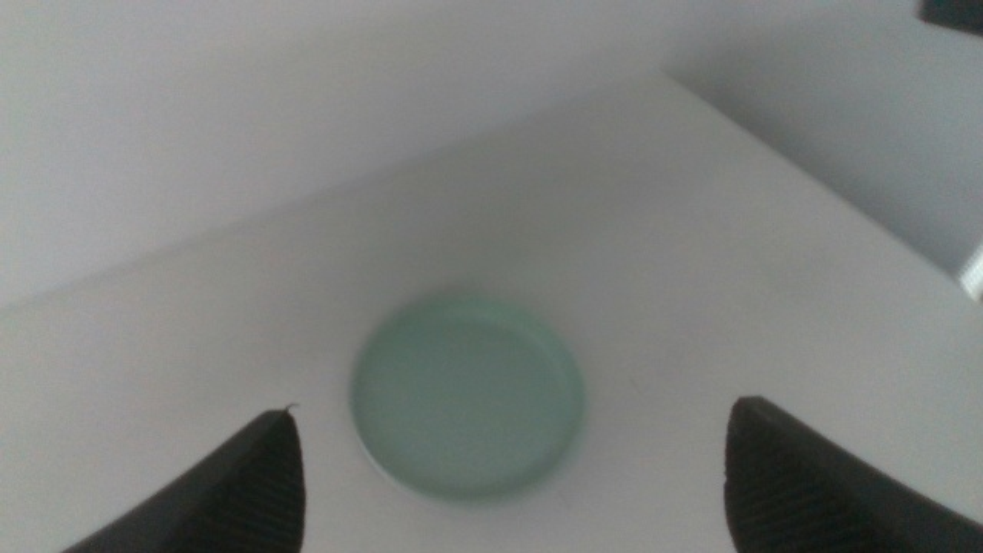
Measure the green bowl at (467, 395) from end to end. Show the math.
Actual size ≈ 19.0 cm
Opposite edges: (350, 397), (584, 397)
Apparent size = 584 - 350 = 234 px
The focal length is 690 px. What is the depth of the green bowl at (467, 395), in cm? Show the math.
Depth = focal length · actual size / apparent size = 690 · 19.0 / 234 = 56.0 cm
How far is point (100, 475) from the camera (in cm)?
51.2
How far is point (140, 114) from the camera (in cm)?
55.1
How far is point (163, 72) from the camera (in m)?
0.540
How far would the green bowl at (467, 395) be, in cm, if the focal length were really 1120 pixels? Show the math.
Depth = focal length · actual size / apparent size = 1120 · 19.0 / 234 = 90.9 cm
